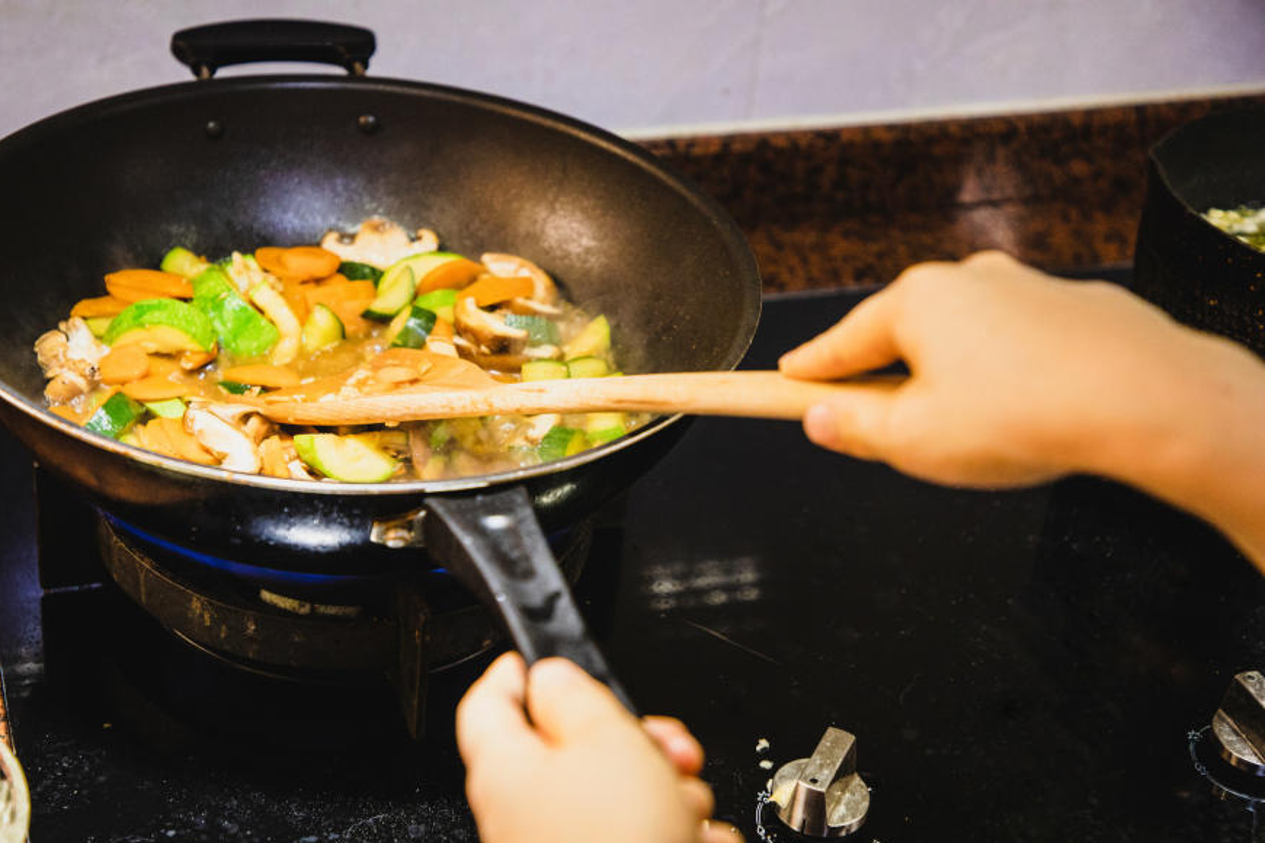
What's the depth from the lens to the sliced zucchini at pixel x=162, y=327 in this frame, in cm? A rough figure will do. 80 cm
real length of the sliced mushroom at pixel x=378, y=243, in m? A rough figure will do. 0.05 m
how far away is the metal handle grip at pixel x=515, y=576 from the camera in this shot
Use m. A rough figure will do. 0.59 m
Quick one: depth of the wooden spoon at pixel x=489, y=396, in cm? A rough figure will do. 68 cm
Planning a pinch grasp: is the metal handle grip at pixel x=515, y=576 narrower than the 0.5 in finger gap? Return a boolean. false
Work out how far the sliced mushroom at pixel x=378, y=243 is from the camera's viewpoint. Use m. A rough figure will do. 0.86 m
